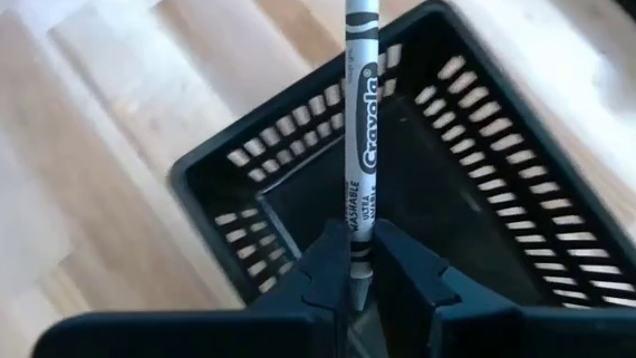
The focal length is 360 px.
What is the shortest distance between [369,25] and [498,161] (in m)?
0.092

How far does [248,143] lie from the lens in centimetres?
13.2

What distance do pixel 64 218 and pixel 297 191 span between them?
0.110 m

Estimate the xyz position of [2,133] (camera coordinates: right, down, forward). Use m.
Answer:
(-0.150, -0.022, 0.177)

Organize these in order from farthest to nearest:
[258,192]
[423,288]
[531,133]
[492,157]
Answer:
[258,192], [492,157], [531,133], [423,288]

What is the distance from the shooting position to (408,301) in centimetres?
7.1

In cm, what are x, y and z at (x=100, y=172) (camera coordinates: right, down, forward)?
(-10.2, -0.3, 17.4)

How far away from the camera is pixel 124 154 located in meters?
0.174

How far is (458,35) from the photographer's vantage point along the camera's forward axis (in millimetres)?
122

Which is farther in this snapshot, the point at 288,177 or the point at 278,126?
the point at 288,177

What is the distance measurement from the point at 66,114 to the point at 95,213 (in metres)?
0.051

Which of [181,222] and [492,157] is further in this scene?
[181,222]

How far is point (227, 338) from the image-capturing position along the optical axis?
0.036m

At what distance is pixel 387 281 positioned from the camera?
0.281 ft

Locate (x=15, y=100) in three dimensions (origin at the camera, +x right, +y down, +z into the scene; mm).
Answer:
(-146, -38, 178)

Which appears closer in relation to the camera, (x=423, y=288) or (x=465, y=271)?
(x=423, y=288)

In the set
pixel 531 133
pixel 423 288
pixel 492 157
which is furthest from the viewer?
pixel 492 157

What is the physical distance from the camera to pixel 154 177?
17.3 centimetres

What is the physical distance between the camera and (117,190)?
0.172 metres

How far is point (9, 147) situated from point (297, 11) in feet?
0.501

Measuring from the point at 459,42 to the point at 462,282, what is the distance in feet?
0.298

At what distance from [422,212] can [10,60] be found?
21.2cm

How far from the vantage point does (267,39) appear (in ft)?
0.584
